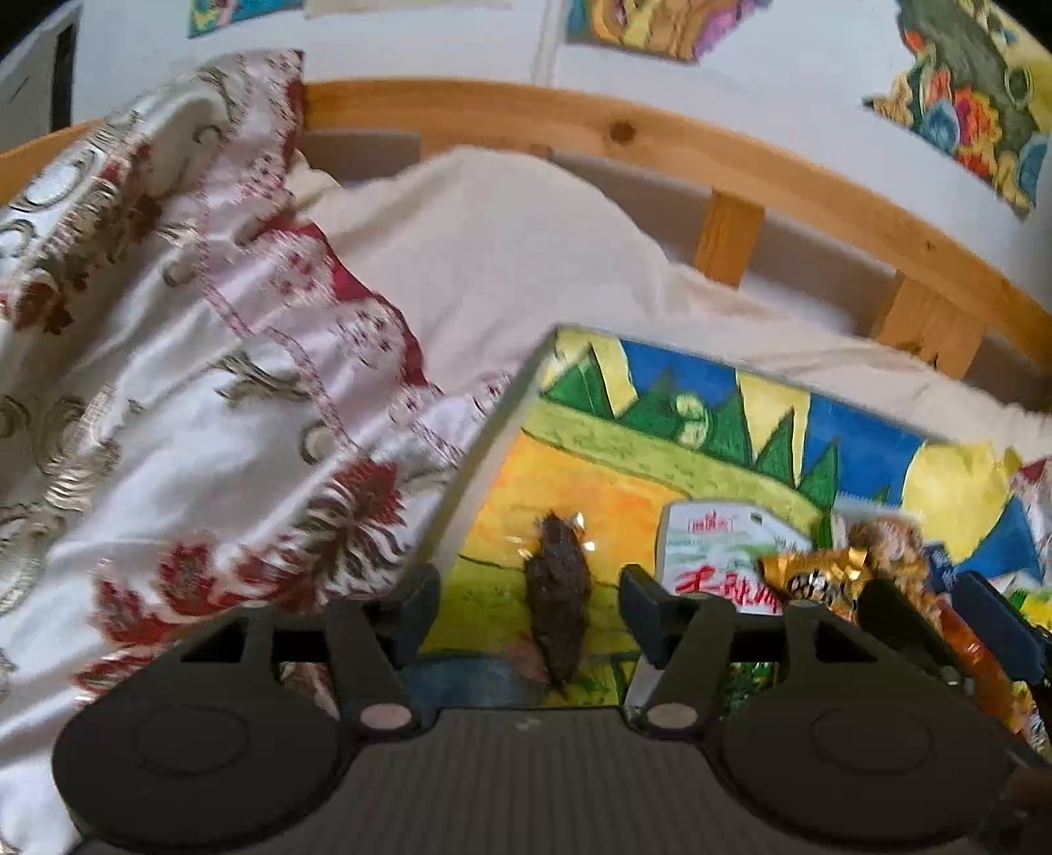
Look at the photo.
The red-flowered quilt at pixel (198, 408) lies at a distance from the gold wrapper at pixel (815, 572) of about 0.292 metres.
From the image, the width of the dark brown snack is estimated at 0.027 metres.
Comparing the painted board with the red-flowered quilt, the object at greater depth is the painted board.
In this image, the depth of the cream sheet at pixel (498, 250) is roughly 0.322 metres.
